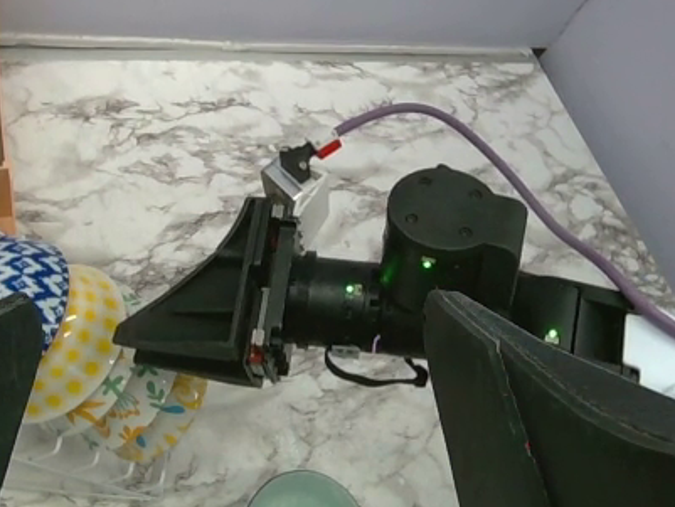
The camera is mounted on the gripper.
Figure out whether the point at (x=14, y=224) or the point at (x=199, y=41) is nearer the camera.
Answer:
The point at (x=14, y=224).
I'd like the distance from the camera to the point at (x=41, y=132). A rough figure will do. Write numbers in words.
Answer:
Six hundred ninety-five millimetres.
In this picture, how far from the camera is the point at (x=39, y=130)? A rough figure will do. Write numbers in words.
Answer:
Six hundred ninety-five millimetres.
